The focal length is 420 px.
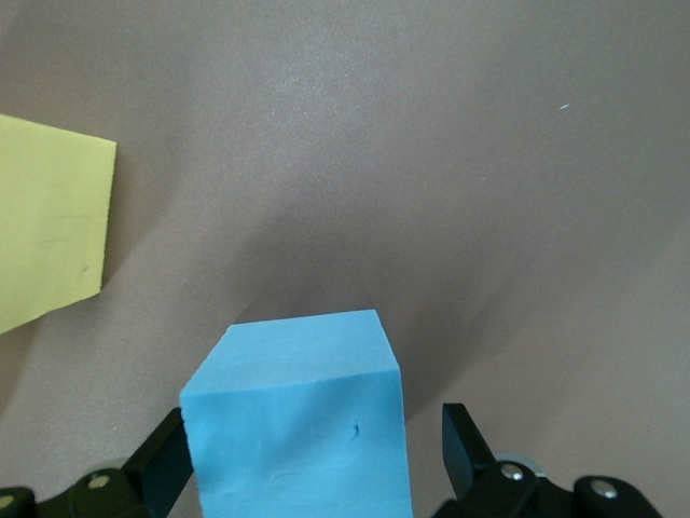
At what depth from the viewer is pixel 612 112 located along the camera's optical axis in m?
0.16

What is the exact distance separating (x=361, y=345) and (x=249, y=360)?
0.04 metres

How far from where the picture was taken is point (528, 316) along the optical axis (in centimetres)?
17.1

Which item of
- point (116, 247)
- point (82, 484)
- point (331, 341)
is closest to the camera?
point (82, 484)

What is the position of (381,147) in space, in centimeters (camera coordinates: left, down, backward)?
(-1.3, -4.3, -15.8)

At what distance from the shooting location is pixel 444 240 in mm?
165

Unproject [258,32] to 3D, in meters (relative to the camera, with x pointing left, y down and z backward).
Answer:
(0.032, -0.083, -0.151)

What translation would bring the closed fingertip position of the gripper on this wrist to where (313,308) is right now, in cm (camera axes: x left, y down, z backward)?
(0.3, -4.1, -0.4)

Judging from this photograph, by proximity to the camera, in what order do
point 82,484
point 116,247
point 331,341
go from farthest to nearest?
1. point 116,247
2. point 331,341
3. point 82,484

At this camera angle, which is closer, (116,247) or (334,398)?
(334,398)

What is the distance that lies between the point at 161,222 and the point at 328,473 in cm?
10.9

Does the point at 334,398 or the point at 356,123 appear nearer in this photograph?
the point at 334,398

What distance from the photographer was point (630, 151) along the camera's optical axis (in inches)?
6.35

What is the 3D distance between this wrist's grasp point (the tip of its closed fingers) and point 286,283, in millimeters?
53

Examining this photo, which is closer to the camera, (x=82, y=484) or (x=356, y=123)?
(x=82, y=484)

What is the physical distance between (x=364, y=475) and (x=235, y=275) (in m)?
0.09

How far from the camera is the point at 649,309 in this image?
17.2 centimetres

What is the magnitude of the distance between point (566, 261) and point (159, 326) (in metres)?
0.17

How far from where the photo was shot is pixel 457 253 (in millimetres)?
166

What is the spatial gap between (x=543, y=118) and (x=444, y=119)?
0.04 m

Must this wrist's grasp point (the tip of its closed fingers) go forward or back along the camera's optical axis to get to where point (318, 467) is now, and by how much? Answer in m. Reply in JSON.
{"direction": "back", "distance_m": 0.050}

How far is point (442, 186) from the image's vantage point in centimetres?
16.1

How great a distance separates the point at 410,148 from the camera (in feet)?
0.52

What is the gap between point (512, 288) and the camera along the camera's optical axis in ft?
0.55

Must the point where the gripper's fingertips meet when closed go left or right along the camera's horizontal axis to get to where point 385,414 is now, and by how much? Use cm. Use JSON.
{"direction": "right", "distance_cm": 2.1}

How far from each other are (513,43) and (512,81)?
13 millimetres

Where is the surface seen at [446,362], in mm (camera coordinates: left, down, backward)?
(-41, 42, -173)
